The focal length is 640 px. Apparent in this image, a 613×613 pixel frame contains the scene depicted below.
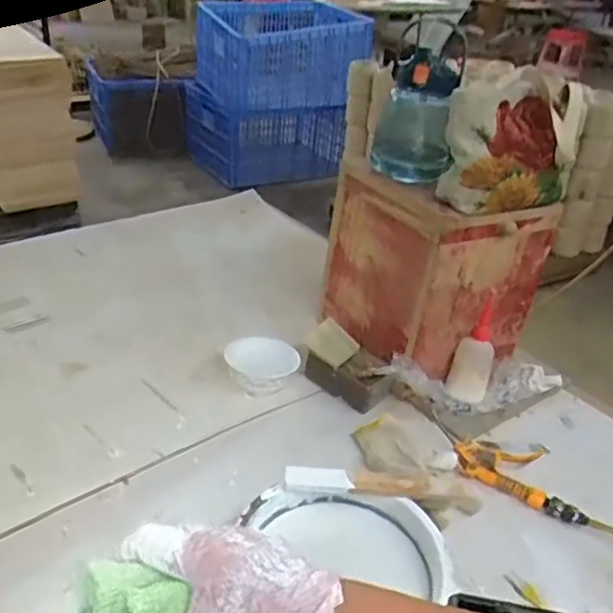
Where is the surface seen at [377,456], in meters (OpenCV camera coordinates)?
(0.097, 0.207, 0.882)

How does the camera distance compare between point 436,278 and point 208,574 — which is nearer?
point 208,574

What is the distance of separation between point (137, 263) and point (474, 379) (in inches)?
27.60

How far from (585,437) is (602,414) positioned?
0.074 m

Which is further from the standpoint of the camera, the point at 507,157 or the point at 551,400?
the point at 551,400

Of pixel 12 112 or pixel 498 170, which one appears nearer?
pixel 498 170

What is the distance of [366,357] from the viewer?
1.023 m

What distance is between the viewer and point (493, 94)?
80.5cm

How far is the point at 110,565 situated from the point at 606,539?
68.6cm

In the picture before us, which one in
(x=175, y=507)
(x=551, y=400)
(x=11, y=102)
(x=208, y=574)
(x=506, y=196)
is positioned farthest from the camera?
(x=11, y=102)

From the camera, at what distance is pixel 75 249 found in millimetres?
1316

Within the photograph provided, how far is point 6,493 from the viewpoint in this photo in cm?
76.5

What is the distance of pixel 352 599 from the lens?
35.0 centimetres

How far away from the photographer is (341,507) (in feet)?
2.438

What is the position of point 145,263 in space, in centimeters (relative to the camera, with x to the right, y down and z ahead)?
(-32.6, -8.6, 129.3)

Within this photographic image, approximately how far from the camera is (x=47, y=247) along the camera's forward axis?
1312 mm

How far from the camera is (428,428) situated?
37.11 inches

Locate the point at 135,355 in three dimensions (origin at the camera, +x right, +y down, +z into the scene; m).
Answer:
(-0.270, 0.077, 1.004)

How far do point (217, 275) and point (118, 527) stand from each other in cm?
58.5

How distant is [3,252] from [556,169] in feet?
3.371

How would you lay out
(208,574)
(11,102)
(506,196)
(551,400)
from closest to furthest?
(208,574) < (506,196) < (551,400) < (11,102)

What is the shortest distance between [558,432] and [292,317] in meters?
0.481

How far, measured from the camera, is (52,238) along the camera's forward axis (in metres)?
1.338
